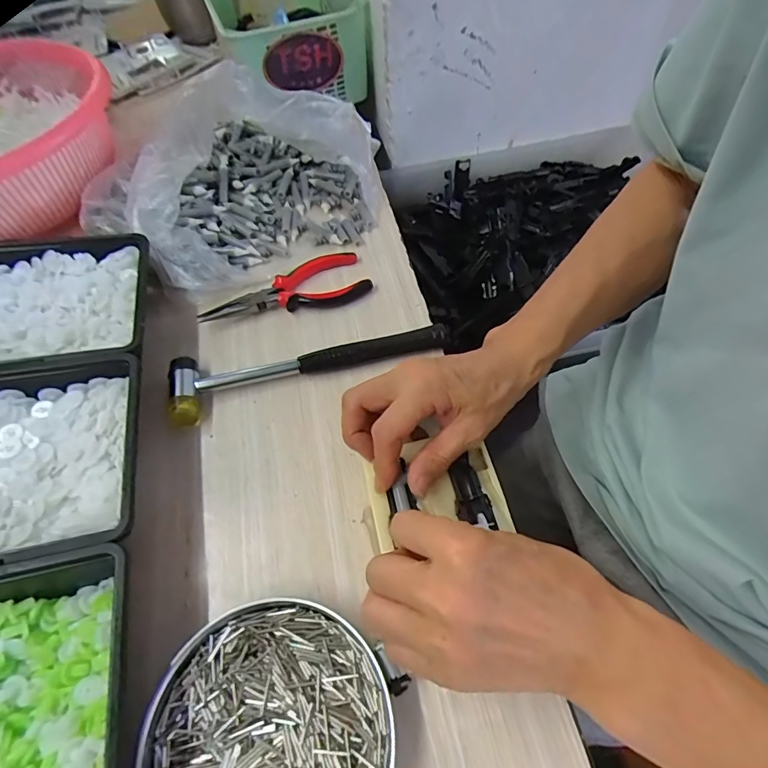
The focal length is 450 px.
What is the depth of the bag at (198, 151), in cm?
46.1
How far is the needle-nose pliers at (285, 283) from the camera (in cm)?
42.8
